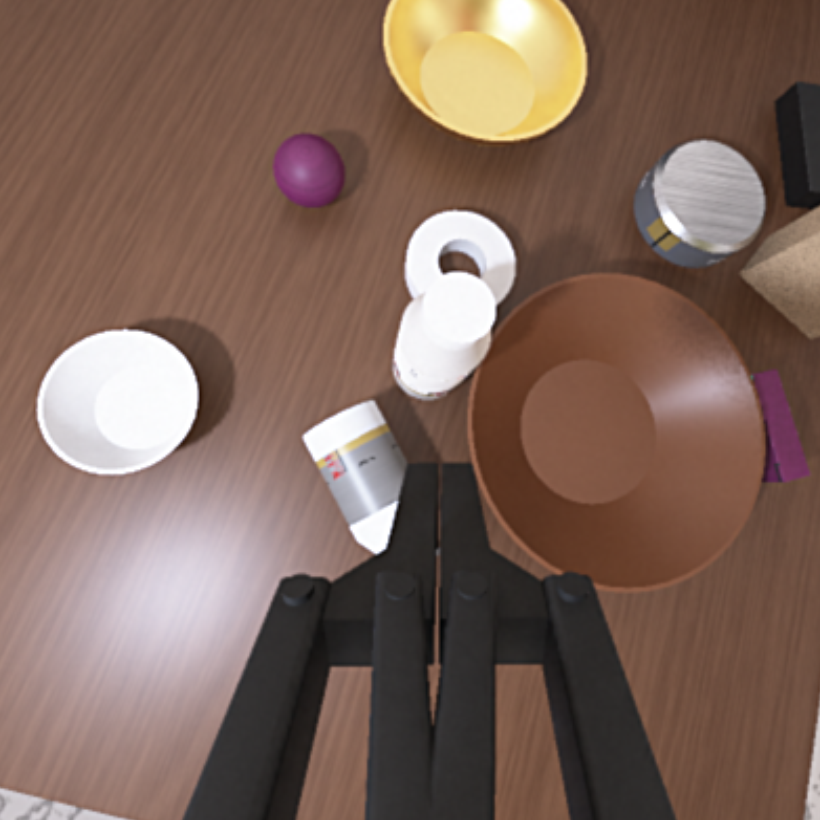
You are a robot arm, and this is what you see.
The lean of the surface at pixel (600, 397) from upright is 90°.
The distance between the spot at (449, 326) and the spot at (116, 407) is 20.9 centimeters.
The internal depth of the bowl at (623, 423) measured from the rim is 4.6 centimeters.
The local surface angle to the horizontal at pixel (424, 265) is 0°.
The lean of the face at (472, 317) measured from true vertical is 90°.
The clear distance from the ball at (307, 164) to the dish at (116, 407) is 11.1 centimeters.
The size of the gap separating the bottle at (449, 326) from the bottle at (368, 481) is 2.1 centimeters.
